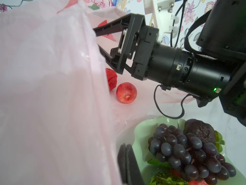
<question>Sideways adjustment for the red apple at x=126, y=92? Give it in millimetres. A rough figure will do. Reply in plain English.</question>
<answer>In the left-right direction, the red apple at x=126, y=92 is displaced from the claw by 4 millimeters right.</answer>
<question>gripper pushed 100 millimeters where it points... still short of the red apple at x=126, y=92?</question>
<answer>yes</answer>
